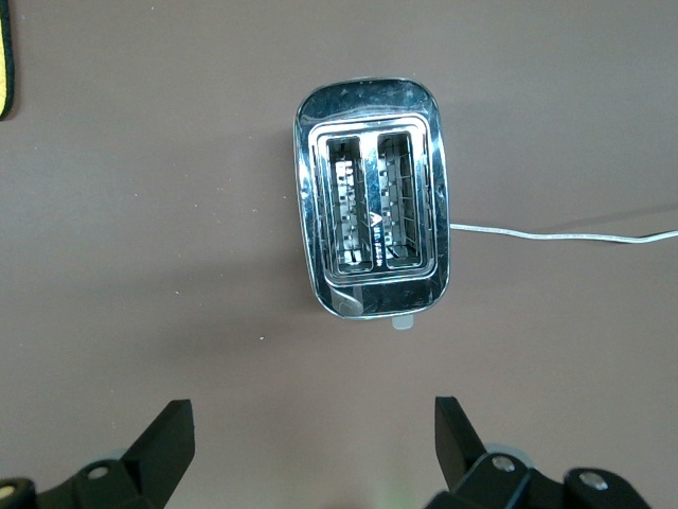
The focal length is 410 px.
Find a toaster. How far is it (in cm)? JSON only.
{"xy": [370, 196], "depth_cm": 43.4}
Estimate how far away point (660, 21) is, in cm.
56.5
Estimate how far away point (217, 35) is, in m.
0.564
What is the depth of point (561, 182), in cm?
60.0
